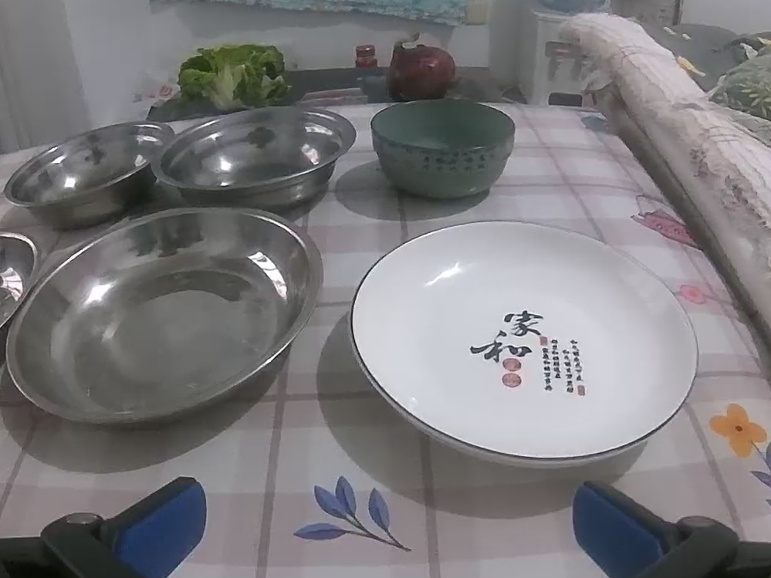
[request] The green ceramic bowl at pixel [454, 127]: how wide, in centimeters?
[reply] I'd put it at 10.4 centimeters.
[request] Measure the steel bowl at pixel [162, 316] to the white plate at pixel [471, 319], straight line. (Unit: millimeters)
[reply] About 192 millimeters.
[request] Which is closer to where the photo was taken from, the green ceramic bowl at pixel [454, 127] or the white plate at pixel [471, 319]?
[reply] Closer: the white plate
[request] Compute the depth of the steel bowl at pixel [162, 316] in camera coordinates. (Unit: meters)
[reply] Somewhere near 0.349 meters.
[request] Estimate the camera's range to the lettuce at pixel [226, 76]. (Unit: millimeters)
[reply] About 725 millimeters from the camera.
